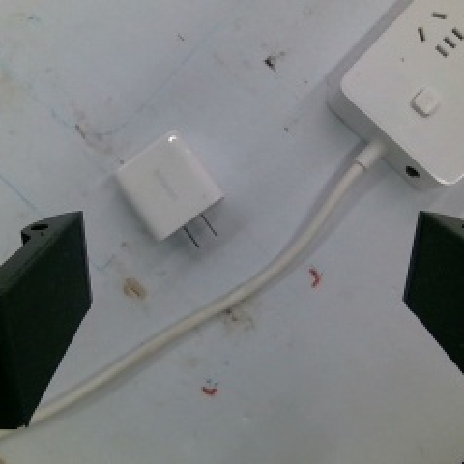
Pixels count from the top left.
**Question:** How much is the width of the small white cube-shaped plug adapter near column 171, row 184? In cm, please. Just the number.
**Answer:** 4.6

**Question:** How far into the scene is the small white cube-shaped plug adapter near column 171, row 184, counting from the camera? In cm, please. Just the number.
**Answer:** 24.4

